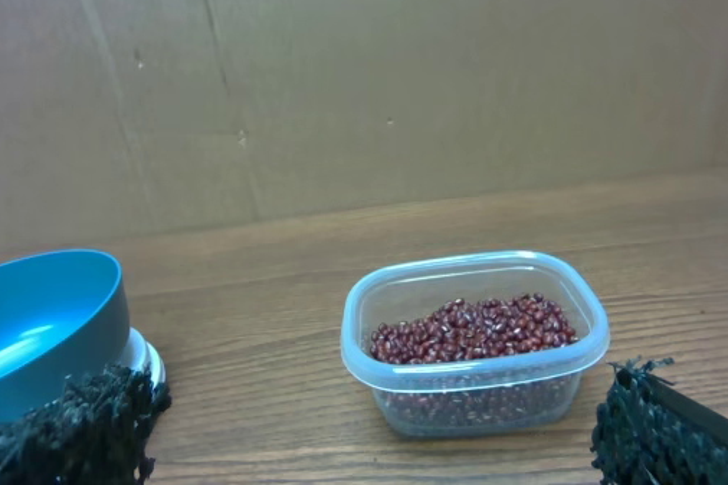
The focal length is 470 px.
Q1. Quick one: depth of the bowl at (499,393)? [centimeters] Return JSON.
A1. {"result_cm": 26.3}

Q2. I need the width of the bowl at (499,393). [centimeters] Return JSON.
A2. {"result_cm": 15.0}

